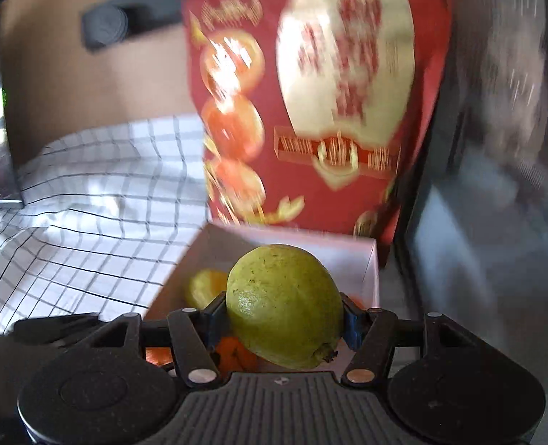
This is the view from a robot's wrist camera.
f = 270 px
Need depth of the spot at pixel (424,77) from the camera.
approximately 18.5 cm
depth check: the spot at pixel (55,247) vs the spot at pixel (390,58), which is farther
the spot at pixel (55,247)
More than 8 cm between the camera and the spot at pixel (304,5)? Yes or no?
yes
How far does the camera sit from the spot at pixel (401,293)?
approximately 29.2 cm
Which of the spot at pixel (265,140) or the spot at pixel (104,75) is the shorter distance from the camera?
the spot at pixel (265,140)
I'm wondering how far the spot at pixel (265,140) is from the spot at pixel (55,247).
approximately 43.6 cm
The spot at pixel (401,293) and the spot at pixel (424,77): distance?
approximately 24.1 cm
